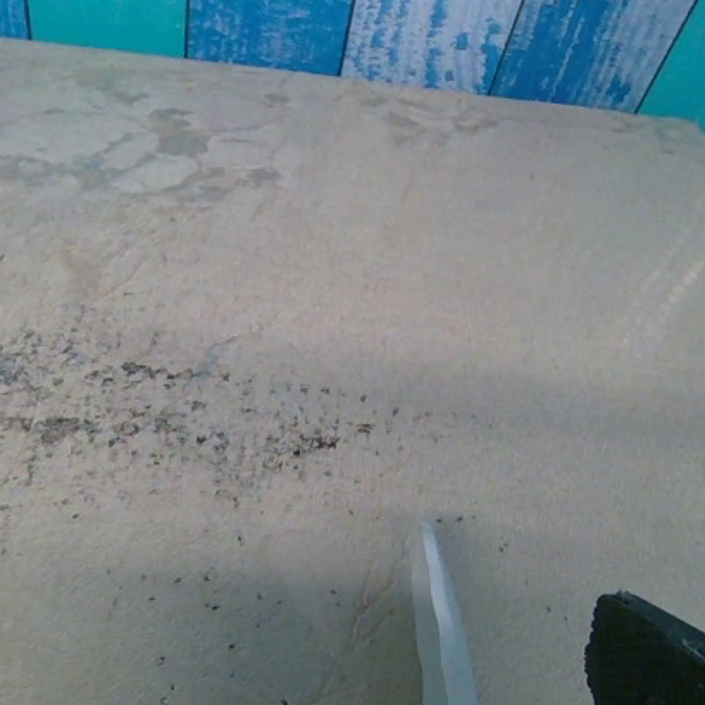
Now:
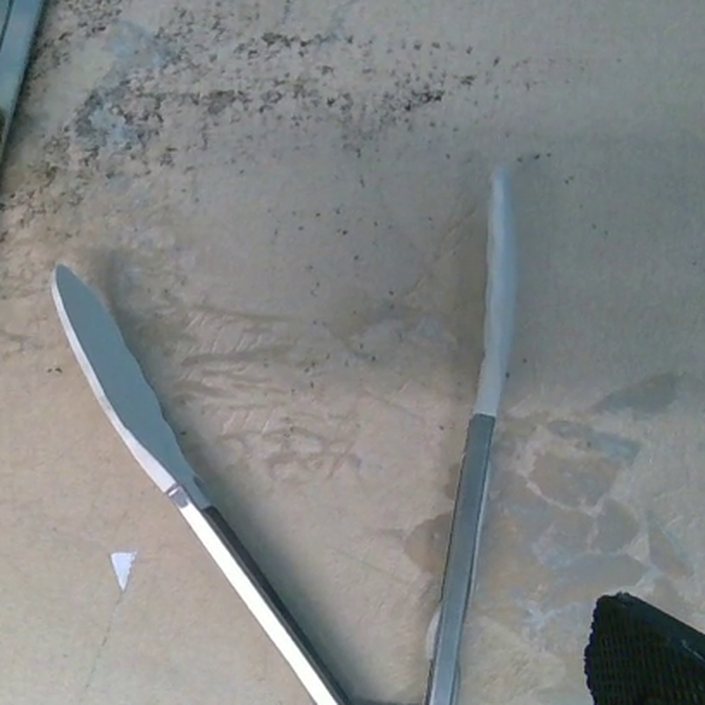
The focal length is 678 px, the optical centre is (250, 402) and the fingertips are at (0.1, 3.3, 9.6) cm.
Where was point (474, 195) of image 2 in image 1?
[390, 562]
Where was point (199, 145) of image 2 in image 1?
[20, 479]
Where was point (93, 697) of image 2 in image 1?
out of view
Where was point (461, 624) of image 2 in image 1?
out of view
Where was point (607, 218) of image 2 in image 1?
[562, 598]
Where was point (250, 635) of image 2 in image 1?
out of view
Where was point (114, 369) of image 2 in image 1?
out of view
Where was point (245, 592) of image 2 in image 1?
out of view
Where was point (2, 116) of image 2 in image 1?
out of view
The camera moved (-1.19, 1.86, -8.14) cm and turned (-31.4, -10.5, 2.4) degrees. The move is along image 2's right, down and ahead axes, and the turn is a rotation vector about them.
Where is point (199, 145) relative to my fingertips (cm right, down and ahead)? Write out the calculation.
In image 1: (20, 479)
Lens distortion: small
Without the rotation = (20, 479) rotated by (31.4, 10.5, -2.4) degrees = (136, 99)
Shift in x = 136 - 199 = -63 px
Pixels from centre = 136 - 250 = -114 px
Depth = (focal length * move right - pixels from centre * move ahead) / shift = (678 * (-1.19) - (-114) * (-8.14)) / (-63) = (-806.82 - 927.96) / (-63) = -1734.78 / (-63) = 27.5 cm
Right of the camera = (x - centre x) * depth / focal length = (199 - 250) * 27.5 / 678 = -2.1 cm
Down from the camera = (y - centre y) * depth / focal length = (145 - 402) * 27.5 / 678 = -10.4 cm
From the fingertips = (right, down, depth) - fingertips = (-2.1, -10.4, 27.5) - (0.1, 3.3, 9.6) = (-2.2, -13.7, 17.9) cm
Would the fingertips close on that exact spot? no
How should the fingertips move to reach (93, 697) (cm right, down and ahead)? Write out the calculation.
In image 1: out of view, so can't triangulate
Depth: about 24.5 cm
Right of the camera = (x - centre x) * depth / focal length = (93 - 250) * 24.5 / 678 = -5.7 cm
Down from the camera = (y - centre y) * depth / focal length = (697 - 402) * 24.5 / 678 = 10.7 cm
From the fingertips = (right, down, depth) - fingertips = (-5.7, 10.7, 24.5) - (0.1, 3.3, 9.6) = (-5.8, 7.4, 14.9) cm
Would the fingertips close on that exact spot? no
